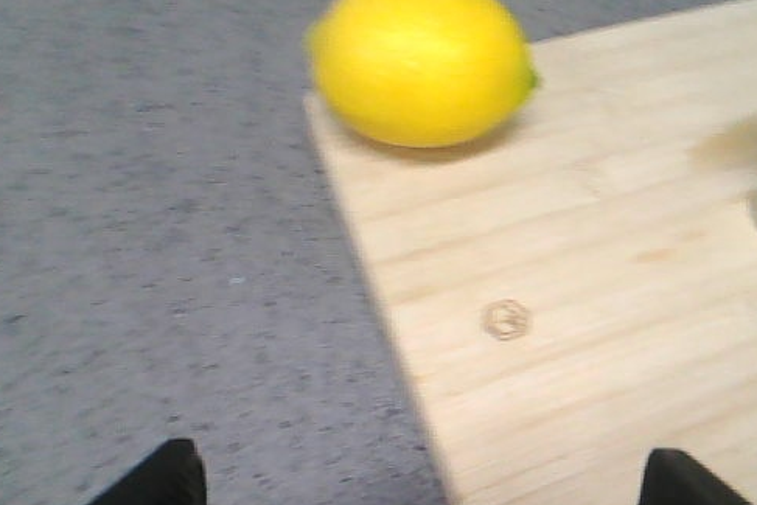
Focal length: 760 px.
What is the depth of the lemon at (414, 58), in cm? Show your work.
Physical size ≈ 7.9 cm
Endpoints: (317, 87), (519, 29)
Size in the image = sqrt((519 - 317)^2 + (87 - 29)^2) = 210 px
Distance from the camera = focal length * physical size / size in the image = 760 * 7.9 / 210 = 28.6 cm
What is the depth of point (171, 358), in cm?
27.7
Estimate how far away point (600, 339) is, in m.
0.273
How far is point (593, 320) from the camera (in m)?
0.277
